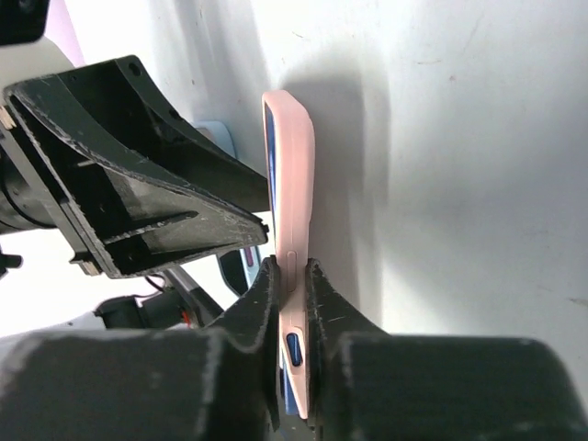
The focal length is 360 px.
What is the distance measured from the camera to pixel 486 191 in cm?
10.7

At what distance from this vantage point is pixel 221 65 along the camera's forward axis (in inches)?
8.78

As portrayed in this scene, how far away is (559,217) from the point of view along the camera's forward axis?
9.2cm

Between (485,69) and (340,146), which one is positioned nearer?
(485,69)

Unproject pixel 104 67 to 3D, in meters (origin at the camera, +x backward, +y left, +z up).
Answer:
(-0.189, 0.103, 0.083)

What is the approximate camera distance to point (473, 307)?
0.124m

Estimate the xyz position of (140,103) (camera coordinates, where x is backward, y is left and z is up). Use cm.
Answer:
(-19.5, 8.6, 6.5)

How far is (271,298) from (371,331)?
33mm

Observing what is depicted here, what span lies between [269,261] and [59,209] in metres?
0.116

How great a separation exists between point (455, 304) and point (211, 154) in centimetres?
14.6

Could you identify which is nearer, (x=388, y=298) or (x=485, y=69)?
(x=485, y=69)

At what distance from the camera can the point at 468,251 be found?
119mm

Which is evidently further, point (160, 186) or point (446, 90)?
point (160, 186)

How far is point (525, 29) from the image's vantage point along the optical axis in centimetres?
8.5

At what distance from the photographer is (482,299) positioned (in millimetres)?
121

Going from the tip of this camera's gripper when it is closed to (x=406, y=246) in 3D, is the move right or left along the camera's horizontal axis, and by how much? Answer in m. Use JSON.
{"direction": "right", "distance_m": 0.044}

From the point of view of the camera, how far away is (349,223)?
0.168 m

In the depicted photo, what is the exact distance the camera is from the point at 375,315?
0.576 feet

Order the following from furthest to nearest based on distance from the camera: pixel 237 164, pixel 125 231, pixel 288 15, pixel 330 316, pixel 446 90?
pixel 237 164 → pixel 125 231 → pixel 288 15 → pixel 446 90 → pixel 330 316

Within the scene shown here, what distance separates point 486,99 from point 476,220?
0.119 ft

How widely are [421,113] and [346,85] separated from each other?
36mm

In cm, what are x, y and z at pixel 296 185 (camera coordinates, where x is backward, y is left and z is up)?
(-12.2, 0.1, 1.3)

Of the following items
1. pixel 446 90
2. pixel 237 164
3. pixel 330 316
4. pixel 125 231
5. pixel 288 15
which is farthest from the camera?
pixel 237 164

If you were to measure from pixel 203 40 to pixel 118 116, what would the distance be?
0.263 feet

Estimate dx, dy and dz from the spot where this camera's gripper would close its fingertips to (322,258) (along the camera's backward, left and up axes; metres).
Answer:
(-0.049, -0.014, -0.003)

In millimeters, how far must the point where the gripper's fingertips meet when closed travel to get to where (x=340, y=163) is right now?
48

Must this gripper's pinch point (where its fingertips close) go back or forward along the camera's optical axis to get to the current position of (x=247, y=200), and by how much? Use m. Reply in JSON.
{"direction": "forward", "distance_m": 0.063}
